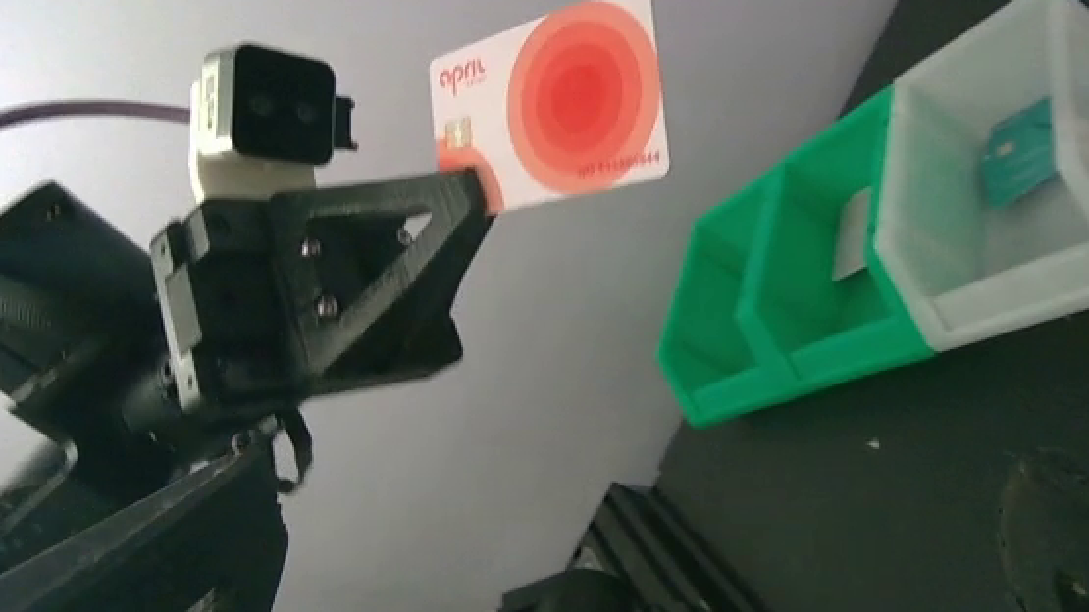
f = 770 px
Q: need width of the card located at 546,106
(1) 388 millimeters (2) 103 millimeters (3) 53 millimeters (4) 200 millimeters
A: 3
